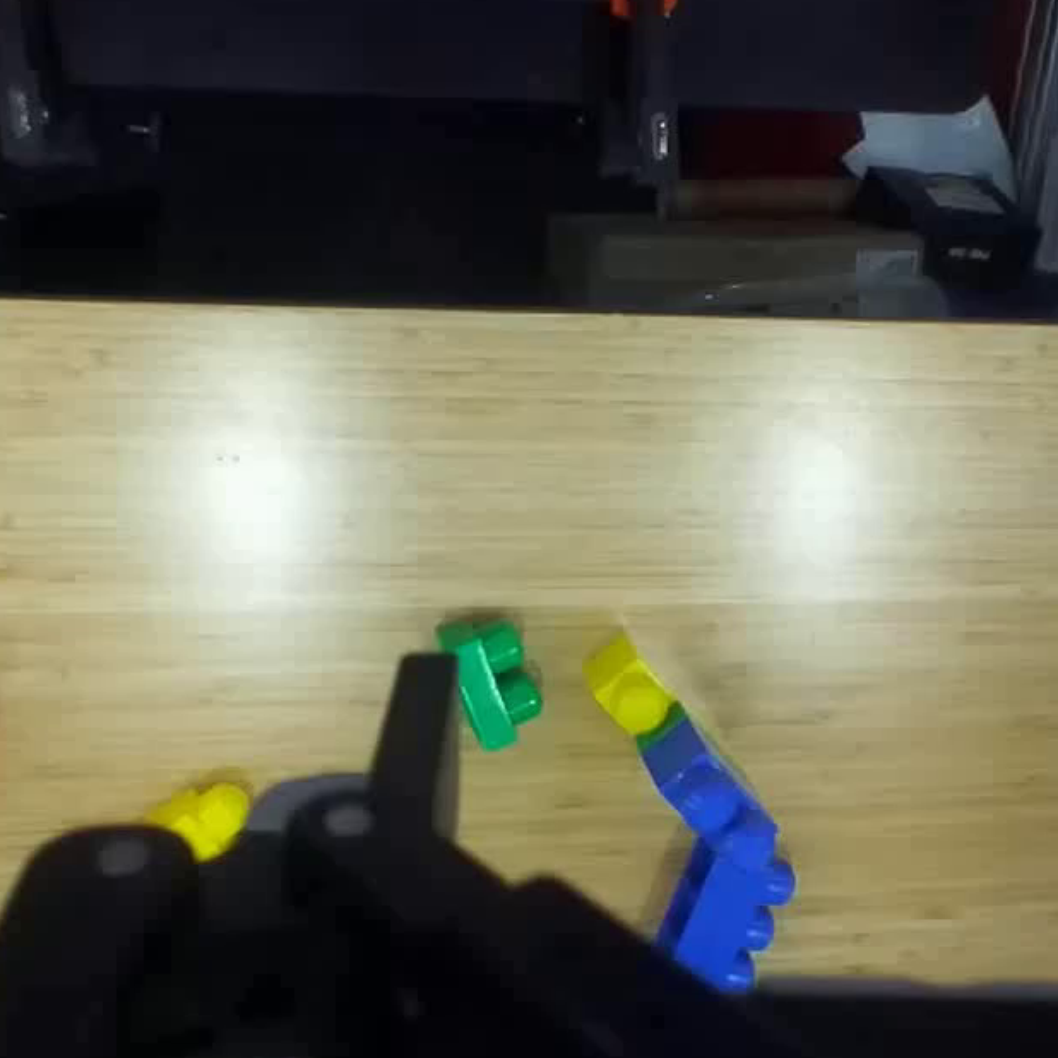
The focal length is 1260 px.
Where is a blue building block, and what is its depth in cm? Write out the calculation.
Pixel: (714, 928)
Opposite edges: (676, 886), (772, 927)
Apparent size = √((772 − 676)² + (927 − 886)²) = 104 px
Real size ≈ 6.0 cm
Distance from the camera = focal length × real size / apparent size = 1260 × 6.0 / 104 = 72.7 cm
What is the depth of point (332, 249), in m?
1.528
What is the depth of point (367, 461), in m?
0.623
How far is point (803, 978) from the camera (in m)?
0.783
